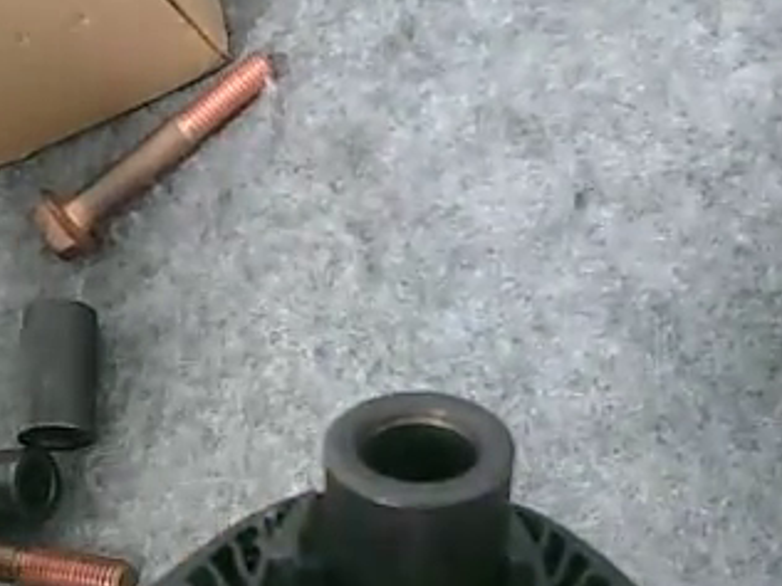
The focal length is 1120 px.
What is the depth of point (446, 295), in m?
0.260
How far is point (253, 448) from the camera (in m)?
0.262
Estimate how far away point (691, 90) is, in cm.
25.7
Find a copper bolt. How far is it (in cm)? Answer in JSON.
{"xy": [68, 223], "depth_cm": 28.4}
